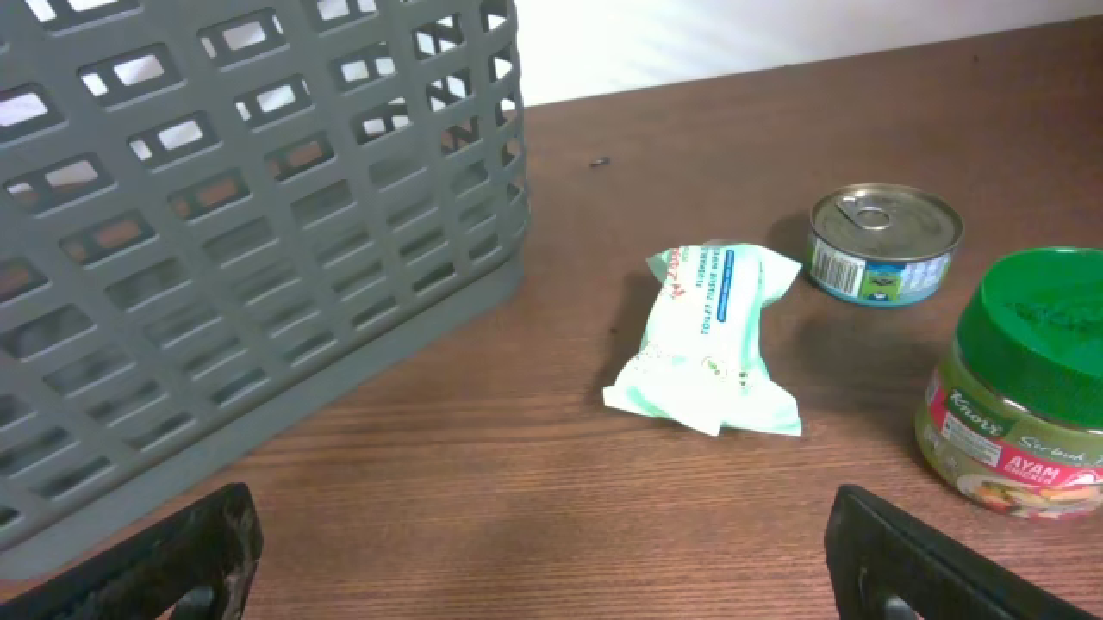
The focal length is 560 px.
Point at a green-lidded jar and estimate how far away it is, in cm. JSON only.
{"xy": [1009, 419], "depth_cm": 18.5}
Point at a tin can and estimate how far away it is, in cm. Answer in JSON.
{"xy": [886, 226], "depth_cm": 30.8}
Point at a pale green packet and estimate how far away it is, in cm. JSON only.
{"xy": [695, 381], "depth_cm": 24.6}
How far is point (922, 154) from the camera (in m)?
0.41
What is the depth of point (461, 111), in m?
0.26
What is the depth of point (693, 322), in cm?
26.2
